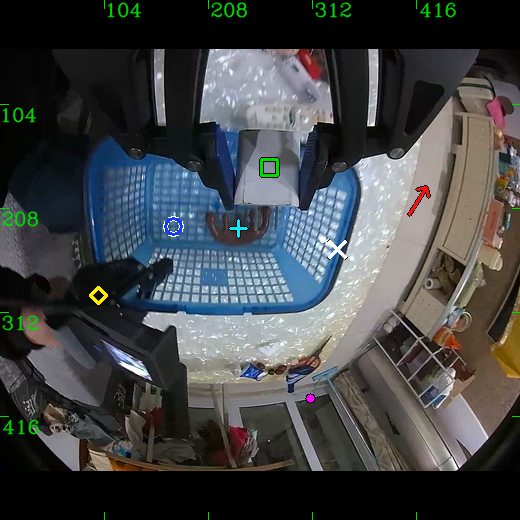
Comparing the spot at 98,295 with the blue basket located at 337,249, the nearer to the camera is the spot at 98,295.
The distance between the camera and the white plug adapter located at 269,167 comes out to 10 centimeters.
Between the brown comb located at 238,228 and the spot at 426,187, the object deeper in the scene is the spot at 426,187.
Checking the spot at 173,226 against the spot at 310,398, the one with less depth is the spot at 173,226.
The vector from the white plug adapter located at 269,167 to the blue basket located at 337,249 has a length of 15 centimeters.
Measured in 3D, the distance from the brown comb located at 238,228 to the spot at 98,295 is 22 centimeters.
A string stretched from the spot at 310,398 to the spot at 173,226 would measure 201 centimeters.
